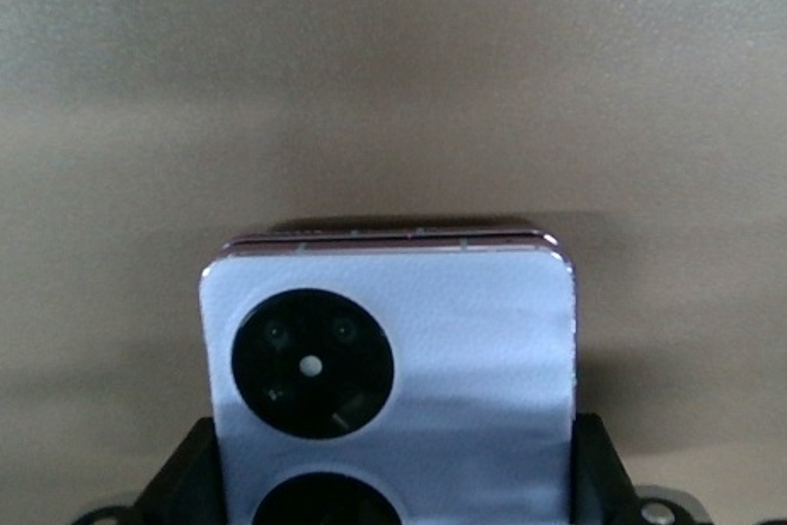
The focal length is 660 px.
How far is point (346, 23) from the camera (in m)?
0.124
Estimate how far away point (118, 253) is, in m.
0.140
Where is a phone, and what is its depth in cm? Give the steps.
Pixel: (392, 363)
Edges: (213, 411), (573, 411)
Size in the image = 573 - 213 = 360 px
Physical size ≈ 7.0 cm
Distance = focal length · physical size / size in the image = 660 · 7.0 / 360 = 12.8 cm
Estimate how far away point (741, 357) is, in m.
0.144
